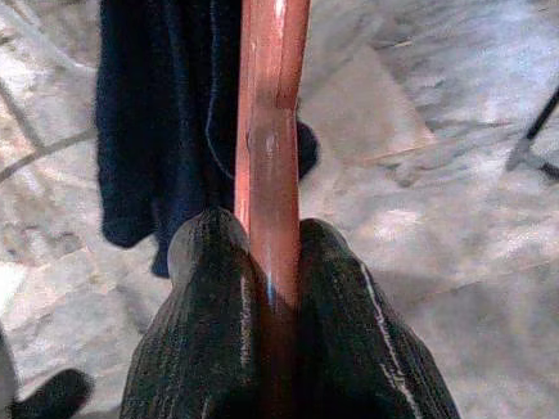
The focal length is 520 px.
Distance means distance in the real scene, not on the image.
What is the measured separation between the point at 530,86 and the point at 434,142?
0.271 meters

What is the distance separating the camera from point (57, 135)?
3.447ft

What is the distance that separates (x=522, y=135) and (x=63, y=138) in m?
0.921

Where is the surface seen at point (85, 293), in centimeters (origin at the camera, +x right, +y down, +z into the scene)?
(-32.8, 14.2, 85.0)

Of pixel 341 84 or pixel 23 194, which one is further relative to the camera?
pixel 341 84

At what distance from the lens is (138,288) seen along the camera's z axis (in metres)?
0.858

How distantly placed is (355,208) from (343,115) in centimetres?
23.7

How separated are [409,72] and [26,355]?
951 mm

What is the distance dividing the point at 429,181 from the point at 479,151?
13.2 centimetres

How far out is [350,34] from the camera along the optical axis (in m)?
1.259

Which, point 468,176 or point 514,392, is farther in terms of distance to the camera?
point 468,176

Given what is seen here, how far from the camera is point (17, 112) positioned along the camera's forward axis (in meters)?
1.088

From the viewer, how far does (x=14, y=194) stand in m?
0.963

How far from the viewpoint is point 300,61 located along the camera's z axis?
0.089 meters

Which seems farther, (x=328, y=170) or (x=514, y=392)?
(x=328, y=170)

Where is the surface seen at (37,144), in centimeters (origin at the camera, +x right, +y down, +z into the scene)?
(-49.7, -13.3, 103.6)

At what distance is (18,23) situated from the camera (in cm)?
101.2

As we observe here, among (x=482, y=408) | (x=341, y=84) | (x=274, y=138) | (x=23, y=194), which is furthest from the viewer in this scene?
(x=341, y=84)

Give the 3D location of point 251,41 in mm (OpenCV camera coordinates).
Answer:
(-5, -28, 89)

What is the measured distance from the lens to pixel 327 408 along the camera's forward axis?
63mm

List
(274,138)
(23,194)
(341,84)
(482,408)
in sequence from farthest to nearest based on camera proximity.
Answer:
1. (341,84)
2. (23,194)
3. (482,408)
4. (274,138)

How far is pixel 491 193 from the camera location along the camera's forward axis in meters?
0.999

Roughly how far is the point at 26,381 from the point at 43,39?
66.0 centimetres
